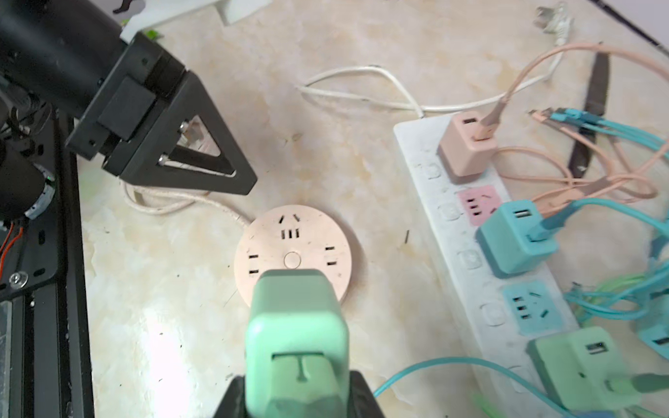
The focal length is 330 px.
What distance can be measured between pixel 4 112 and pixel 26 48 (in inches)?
6.44

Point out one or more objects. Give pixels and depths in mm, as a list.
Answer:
- mint green plug (297,327): 79 mm

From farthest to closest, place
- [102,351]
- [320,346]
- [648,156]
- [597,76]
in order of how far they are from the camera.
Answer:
[597,76] → [648,156] → [102,351] → [320,346]

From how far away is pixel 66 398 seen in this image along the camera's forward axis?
0.248 meters

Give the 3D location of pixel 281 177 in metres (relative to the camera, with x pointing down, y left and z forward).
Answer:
(-0.032, 0.059, 0.348)

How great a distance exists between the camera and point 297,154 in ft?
1.189

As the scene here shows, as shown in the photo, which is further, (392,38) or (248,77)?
(392,38)

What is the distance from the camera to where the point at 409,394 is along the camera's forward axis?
0.264m

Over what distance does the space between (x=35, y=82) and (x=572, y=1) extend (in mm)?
624

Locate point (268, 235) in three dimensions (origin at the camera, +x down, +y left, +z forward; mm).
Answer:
(22, 60, 287)

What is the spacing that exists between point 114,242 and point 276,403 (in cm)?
31.3

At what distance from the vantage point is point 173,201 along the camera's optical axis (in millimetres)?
330

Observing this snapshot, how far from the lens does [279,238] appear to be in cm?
28.6

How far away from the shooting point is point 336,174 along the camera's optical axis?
0.353m

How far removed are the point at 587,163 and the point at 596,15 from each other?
0.245m

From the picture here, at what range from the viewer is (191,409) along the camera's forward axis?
24.9 centimetres

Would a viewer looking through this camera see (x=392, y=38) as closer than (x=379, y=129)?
No

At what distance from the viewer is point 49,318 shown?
0.270m
